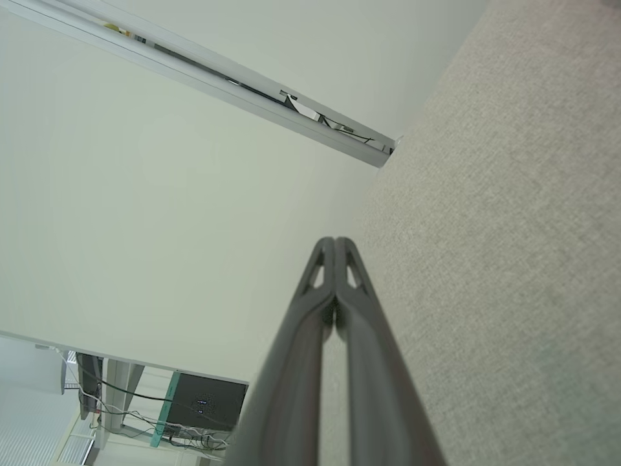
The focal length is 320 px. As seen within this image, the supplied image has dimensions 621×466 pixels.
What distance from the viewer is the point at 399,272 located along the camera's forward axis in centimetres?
25.4

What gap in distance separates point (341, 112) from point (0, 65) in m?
0.663

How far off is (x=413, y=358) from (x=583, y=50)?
0.206 meters

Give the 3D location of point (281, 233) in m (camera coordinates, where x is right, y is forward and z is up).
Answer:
(-0.074, 0.815, 0.000)

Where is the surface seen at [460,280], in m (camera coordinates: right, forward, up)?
(0.092, 0.187, -0.029)

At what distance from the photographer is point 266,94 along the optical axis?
0.651 meters

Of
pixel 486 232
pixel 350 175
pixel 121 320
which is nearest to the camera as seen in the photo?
pixel 486 232

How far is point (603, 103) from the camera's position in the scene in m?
0.135

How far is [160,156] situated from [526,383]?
29.84 inches

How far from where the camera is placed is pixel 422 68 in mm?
578

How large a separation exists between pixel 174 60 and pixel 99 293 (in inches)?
27.38

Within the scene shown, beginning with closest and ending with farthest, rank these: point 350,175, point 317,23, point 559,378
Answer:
point 559,378 → point 317,23 → point 350,175

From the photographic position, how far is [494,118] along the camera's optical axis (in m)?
0.206

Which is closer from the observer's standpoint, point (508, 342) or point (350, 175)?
point (508, 342)

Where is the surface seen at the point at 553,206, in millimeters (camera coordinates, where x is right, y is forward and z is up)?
(119, 144, 13)

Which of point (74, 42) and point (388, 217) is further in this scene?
point (74, 42)

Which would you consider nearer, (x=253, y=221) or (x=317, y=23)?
(x=317, y=23)

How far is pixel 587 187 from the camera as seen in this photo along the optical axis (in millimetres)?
131

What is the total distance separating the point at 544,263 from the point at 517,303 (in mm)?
23

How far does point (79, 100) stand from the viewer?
0.654 m

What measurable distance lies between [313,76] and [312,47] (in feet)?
0.160

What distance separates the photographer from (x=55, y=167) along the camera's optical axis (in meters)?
0.737

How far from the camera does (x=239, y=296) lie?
3.101ft
